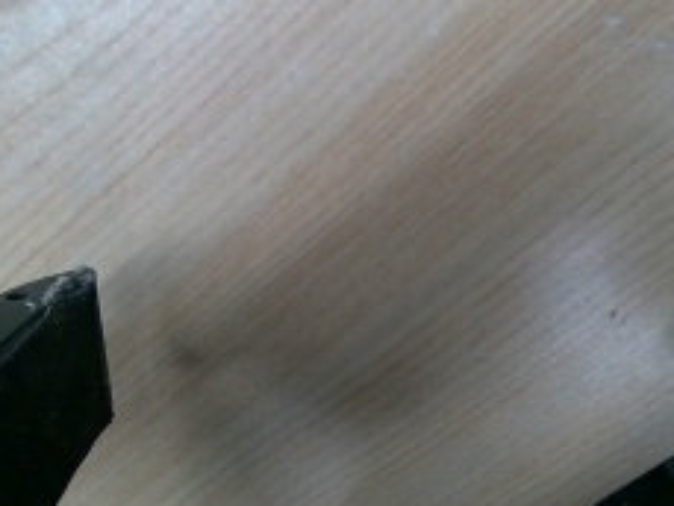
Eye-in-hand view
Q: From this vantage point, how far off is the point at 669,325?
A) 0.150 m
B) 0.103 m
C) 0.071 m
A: B
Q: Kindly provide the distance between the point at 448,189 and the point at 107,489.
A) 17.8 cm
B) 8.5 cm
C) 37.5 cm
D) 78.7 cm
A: B
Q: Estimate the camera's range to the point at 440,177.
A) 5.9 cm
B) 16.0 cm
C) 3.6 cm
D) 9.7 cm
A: D
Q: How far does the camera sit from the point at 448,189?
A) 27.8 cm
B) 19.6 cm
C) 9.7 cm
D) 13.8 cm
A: C
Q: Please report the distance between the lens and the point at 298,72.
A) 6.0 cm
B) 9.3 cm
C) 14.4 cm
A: B
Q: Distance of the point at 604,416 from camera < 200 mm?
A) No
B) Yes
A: B
